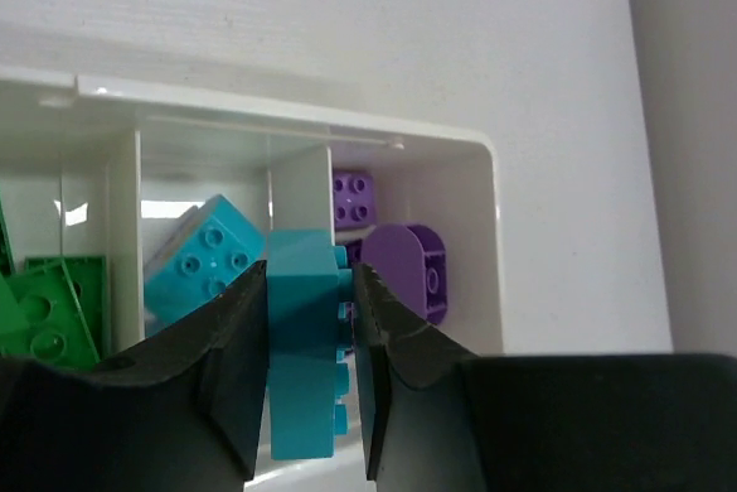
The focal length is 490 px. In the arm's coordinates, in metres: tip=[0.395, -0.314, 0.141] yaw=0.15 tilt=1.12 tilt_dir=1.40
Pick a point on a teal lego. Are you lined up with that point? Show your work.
Teal lego: pixel (309, 278)
Where the gripper would land, going straight down: (319, 272)
Gap right in the image ≈ -0.010 m
Gap up in the image ≈ -0.001 m
Image right, in the arm's axes = (cos(yaw), sin(yaw)) = (cos(0.15), sin(0.15)) = (0.989, 0.149)
Image up, in the arm's axes = (-sin(yaw), cos(yaw)) = (-0.149, 0.989)
Move = gap right * image right + gap up * image up = -0.010 * (0.989, 0.149) + (-0.001) * (-0.149, 0.989) = (-0.010, -0.002) m
New position = tip + move = (0.395, -0.314) + (-0.010, -0.002) = (0.385, -0.316) m
Distance to move = sqrt((-0.010)^2 + (-0.002)^2) = 0.010 m
Lined up (within 0.02 m)? 0.010 < 0.02, so yes
